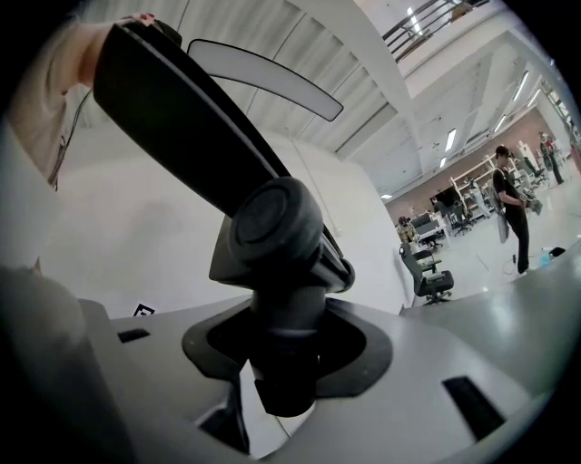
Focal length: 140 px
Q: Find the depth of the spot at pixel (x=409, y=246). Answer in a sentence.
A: It's about 1.71m away.
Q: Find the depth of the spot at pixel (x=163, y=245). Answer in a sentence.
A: It's about 0.50m away.
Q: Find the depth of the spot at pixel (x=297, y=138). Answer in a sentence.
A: It's about 1.56m away.
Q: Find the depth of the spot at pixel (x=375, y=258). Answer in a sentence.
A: It's about 1.40m away.
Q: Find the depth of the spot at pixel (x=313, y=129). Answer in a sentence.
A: It's about 1.47m away.
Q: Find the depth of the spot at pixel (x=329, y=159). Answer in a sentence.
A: It's about 1.82m away.
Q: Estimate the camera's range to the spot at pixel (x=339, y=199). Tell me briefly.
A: Somewhere near 1.46m.
